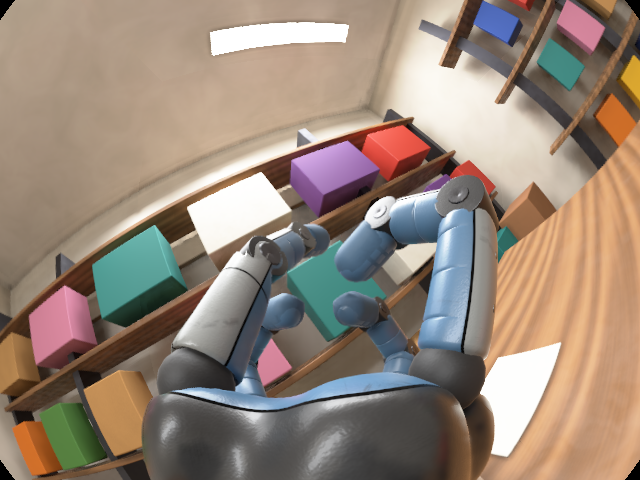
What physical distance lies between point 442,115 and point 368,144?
98.9 centimetres

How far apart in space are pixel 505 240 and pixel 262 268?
1.663 meters

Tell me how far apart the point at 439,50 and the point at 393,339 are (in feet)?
7.694

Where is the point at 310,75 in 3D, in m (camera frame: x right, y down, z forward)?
(-0.081, -1.402, 1.653)

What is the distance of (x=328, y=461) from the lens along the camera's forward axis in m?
0.019

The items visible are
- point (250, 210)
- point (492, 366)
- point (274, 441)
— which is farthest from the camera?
point (250, 210)

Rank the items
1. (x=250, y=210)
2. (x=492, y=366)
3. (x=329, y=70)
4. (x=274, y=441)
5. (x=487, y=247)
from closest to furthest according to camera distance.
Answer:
(x=274, y=441)
(x=487, y=247)
(x=492, y=366)
(x=250, y=210)
(x=329, y=70)

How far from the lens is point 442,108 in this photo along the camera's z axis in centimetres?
171.7

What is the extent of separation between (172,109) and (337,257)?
5.659 feet

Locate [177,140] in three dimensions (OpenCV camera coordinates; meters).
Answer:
(-1.053, -0.735, 1.399)

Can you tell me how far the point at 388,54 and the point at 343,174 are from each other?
5.722 feet

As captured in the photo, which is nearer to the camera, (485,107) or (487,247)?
(487,247)

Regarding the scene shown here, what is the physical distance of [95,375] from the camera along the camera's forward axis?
66.7 centimetres

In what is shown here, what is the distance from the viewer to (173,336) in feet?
3.374

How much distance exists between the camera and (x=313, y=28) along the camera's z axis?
1230 mm

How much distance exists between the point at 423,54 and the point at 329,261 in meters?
2.079

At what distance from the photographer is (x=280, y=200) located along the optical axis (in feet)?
3.503

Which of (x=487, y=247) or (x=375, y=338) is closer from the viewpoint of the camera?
(x=487, y=247)

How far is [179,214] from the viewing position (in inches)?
43.50

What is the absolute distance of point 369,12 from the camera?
130.5 centimetres

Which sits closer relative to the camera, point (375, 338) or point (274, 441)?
point (274, 441)

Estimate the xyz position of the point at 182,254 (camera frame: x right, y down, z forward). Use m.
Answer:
(-0.821, 0.087, 1.231)

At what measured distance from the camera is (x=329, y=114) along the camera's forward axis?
7.197ft
